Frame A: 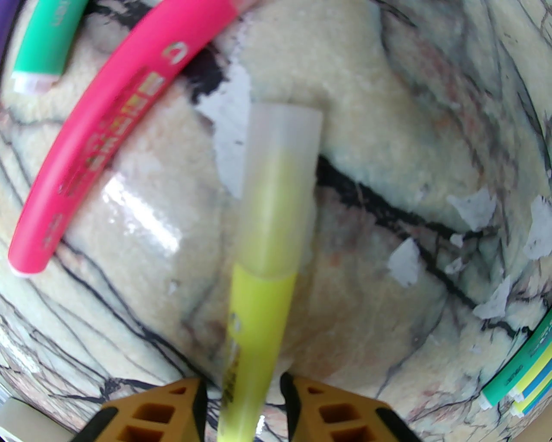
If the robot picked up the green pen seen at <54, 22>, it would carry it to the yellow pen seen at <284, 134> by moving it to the right in the frame.
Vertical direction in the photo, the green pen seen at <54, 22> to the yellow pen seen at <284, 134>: down.
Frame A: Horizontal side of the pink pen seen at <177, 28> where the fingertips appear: right
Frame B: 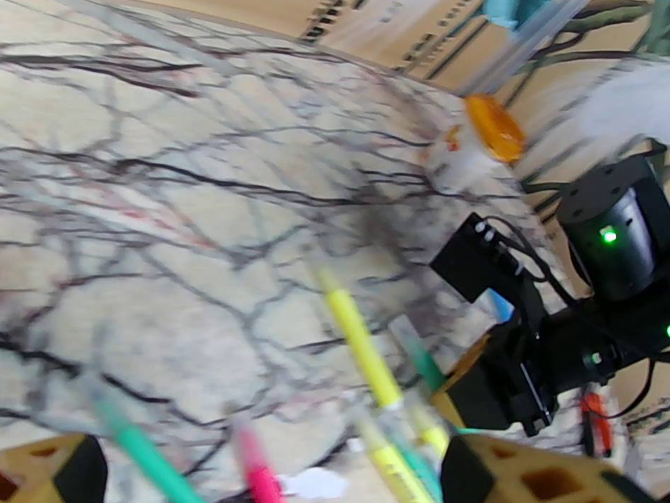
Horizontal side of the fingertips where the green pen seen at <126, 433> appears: left
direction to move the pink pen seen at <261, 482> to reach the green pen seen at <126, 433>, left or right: left
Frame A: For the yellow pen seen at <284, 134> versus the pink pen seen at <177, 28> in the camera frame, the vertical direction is down.
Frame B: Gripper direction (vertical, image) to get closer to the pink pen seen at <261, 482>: down.
